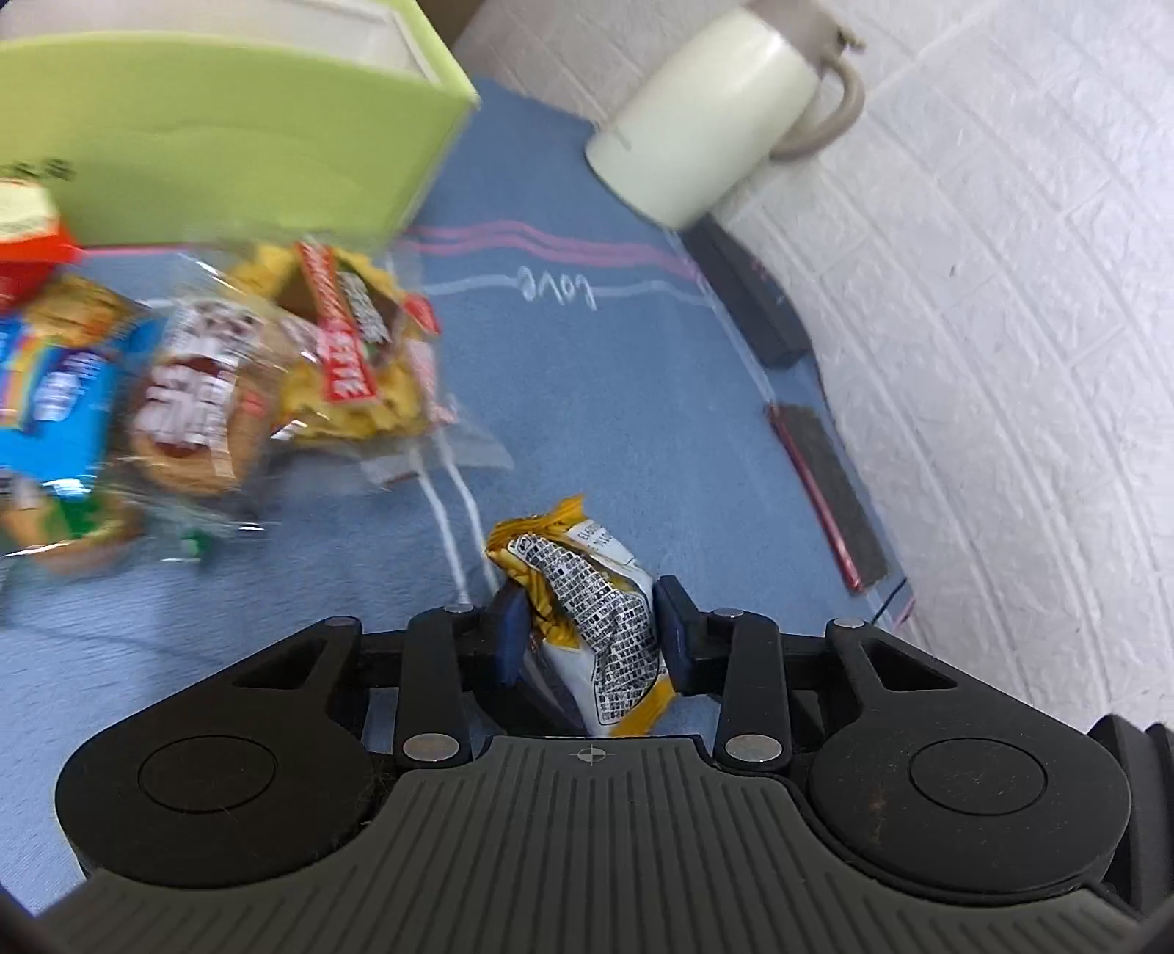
the yellow biscuit packet seen at (588, 591) width, estimated	34 mm
depth at the light green box	168 mm
